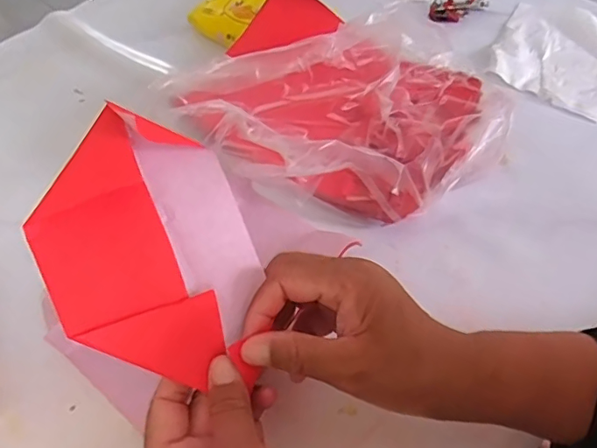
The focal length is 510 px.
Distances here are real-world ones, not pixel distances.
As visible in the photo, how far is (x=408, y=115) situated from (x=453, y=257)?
135mm

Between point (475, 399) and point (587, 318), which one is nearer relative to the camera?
point (475, 399)

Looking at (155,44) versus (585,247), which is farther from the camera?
(155,44)

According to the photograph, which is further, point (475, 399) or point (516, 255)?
point (516, 255)

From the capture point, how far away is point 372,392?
25.6cm

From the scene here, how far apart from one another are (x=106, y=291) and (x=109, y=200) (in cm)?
4.6

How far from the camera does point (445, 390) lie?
26.0cm

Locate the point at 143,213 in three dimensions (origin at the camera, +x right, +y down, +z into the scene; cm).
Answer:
(-8.2, -0.6, 27.2)

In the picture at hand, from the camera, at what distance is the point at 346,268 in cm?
27.1

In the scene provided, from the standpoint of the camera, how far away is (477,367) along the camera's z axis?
26.2 centimetres

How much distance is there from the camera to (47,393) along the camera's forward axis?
13.88 inches

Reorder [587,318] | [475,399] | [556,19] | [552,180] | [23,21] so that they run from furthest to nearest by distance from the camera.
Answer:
[23,21] → [556,19] → [552,180] → [587,318] → [475,399]

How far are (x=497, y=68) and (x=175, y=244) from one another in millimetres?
379

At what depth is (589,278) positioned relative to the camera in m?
0.39

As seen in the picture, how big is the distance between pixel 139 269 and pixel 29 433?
0.537 feet

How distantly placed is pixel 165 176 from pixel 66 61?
0.38 m

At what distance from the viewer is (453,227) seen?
0.41 meters

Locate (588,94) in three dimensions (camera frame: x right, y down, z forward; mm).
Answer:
(276, -123, 480)

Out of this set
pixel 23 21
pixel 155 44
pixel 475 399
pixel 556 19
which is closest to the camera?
pixel 475 399

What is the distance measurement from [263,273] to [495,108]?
0.26 metres

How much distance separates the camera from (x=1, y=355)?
0.37 m

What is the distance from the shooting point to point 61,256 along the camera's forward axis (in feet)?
0.83

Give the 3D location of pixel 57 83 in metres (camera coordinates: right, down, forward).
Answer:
(-0.260, -0.151, 0.560)
